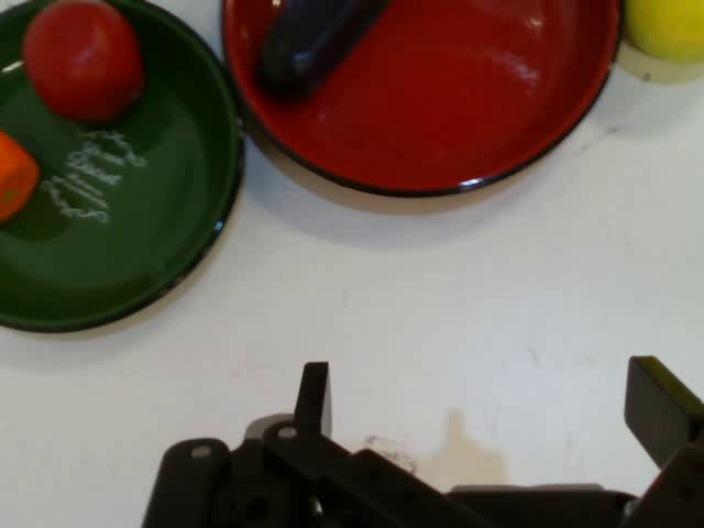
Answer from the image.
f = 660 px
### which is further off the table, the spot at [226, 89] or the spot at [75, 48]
spot at [75, 48]

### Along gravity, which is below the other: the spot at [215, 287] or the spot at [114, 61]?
spot at [215, 287]

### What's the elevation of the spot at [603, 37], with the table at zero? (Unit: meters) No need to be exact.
0.03

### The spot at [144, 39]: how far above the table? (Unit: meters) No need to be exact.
0.02

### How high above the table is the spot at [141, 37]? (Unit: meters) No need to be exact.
0.02

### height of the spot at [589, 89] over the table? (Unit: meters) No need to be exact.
0.04

